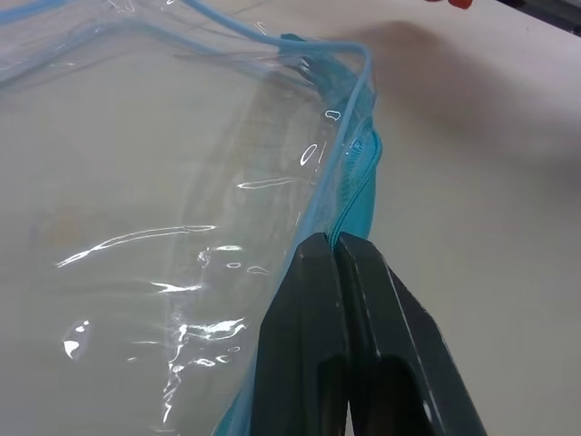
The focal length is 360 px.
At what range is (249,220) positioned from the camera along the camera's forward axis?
0.486 ft

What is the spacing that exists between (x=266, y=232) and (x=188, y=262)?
0.033 meters

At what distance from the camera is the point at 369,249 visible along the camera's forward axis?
0.078 meters

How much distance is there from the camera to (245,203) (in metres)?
0.153

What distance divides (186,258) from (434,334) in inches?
3.69

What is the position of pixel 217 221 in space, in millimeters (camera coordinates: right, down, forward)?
(-29, 1, 144)

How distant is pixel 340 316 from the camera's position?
0.062 meters

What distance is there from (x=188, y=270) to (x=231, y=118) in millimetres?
91

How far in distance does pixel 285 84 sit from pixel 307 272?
0.159 meters

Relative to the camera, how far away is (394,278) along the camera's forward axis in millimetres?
71

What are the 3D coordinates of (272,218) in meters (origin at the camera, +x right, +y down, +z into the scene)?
(-0.007, 0.000, 0.150)

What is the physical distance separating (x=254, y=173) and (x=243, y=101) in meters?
0.055

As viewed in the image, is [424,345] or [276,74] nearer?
[424,345]

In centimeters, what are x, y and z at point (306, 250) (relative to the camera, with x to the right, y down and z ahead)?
(0.4, 0.7, 7.8)

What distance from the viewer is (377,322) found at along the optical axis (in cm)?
6.1

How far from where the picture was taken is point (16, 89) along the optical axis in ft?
0.571

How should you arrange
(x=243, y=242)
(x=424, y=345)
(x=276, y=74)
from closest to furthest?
1. (x=424, y=345)
2. (x=243, y=242)
3. (x=276, y=74)

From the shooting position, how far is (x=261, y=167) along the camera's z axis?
167 millimetres

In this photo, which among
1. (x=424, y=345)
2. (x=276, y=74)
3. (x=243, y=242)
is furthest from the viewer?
(x=276, y=74)

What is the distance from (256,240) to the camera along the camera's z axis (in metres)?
0.143

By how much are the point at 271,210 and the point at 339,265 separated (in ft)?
0.260
